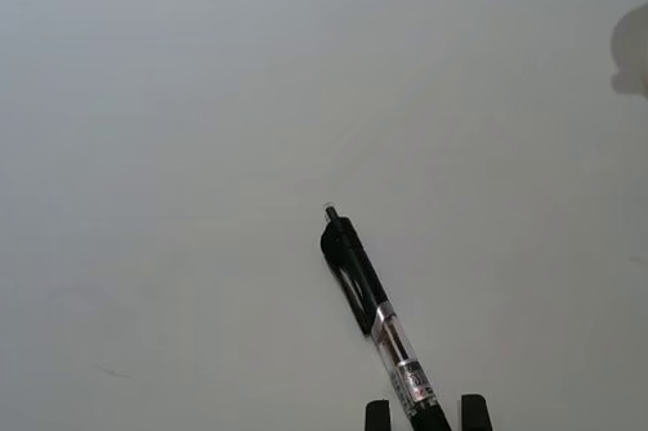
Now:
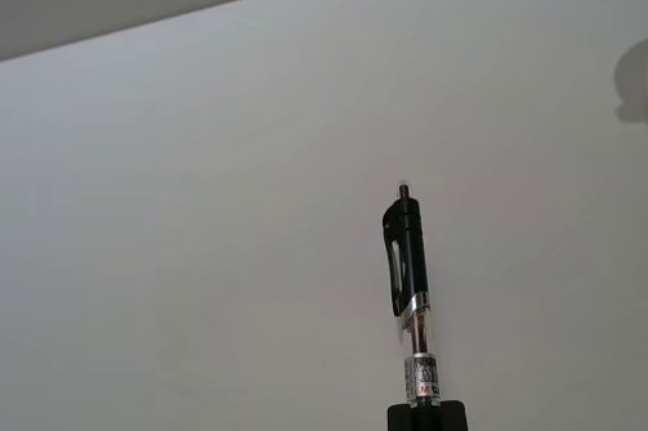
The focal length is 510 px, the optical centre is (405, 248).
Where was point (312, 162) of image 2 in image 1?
[275, 120]
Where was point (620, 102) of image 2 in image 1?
[616, 70]
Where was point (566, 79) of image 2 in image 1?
[559, 43]
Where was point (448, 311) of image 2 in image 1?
[422, 295]
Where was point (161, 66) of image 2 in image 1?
out of view
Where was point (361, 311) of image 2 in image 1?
[324, 292]
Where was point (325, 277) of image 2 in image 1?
[285, 251]
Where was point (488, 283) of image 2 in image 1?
[467, 265]
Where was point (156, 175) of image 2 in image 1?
[94, 125]
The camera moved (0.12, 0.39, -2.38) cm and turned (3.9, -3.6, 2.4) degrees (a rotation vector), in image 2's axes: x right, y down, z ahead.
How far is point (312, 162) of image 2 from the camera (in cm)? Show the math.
In image 1: (275, 120)
Lens distortion: small
Corrected for the turn = (275, 120) rotated by (-3.9, 3.6, -2.4) degrees = (306, 163)
Disparity in x = 306 - 312 = -6 px, too small to triangulate
Depth ≈ 26.9 cm
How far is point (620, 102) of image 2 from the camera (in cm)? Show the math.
In image 1: (616, 70)
Lens distortion: small
Corrected for the turn = (616, 70) rotated by (-3.9, 3.6, -2.4) degrees = (642, 94)
Disparity in x = 642 - 620 = 22 px
Pixels from centre = 642 - 405 = 237 px
Depth = (focal length × move right - pixels from centre × move ahead) / disparity = (510 × 0.12 - 237 × (-2.38)) / 22 = (61.2 - (-564.06)) / 22 = 625.26 / 22 = 28.4 cm
